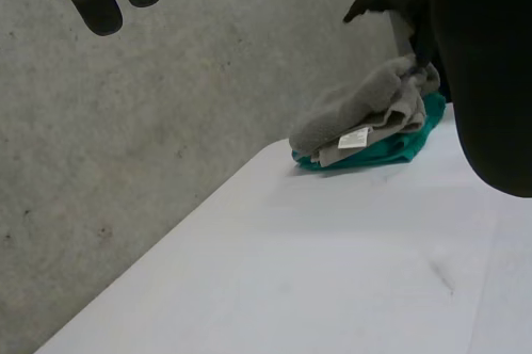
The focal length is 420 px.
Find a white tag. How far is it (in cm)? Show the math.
Position in the image: (355, 140)
Edges: (340, 137), (367, 137)
Size in the image = 367 - 340 = 27 px
Physical size ~ 4.0 cm
Depth = focal length * physical size / size in the image = 420 * 4.0 / 27 = 62.2 cm
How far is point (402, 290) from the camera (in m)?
0.370
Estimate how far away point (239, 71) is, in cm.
96.4
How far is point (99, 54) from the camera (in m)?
0.713
